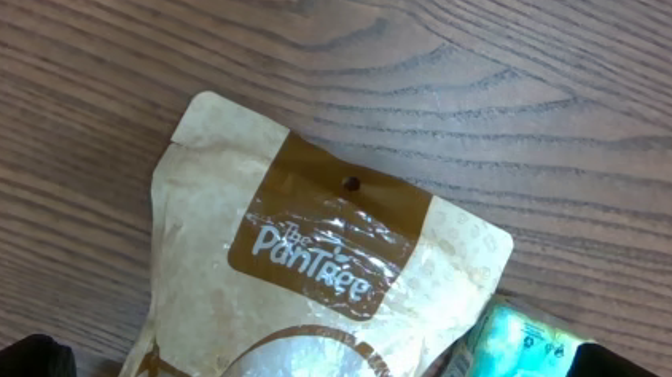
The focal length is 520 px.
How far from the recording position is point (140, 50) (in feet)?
0.73

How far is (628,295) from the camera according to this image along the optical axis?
0.25 meters

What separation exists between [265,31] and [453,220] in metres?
0.12

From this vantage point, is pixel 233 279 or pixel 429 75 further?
pixel 429 75

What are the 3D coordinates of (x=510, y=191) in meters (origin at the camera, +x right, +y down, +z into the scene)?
(0.080, 0.001, 0.241)

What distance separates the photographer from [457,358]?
23.8 cm

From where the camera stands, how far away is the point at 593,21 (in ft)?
0.76

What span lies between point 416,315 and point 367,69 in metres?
0.11

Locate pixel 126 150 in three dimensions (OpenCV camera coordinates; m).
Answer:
(-0.094, -0.017, 0.229)

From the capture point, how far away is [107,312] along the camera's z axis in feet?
0.78

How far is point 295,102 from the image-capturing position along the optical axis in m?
0.23

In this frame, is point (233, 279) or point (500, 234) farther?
point (500, 234)

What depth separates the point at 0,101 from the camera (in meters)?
0.22

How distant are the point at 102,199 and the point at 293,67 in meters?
0.10

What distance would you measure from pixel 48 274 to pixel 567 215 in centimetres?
24.3

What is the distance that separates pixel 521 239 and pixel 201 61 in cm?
16.7

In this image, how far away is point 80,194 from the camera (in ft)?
0.76

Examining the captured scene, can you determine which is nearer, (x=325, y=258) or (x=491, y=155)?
(x=325, y=258)

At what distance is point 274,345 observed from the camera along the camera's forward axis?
8.63 inches

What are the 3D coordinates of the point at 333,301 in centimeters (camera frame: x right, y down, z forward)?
(-0.1, 4.8, 22.2)

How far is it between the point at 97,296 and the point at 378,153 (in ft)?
0.48
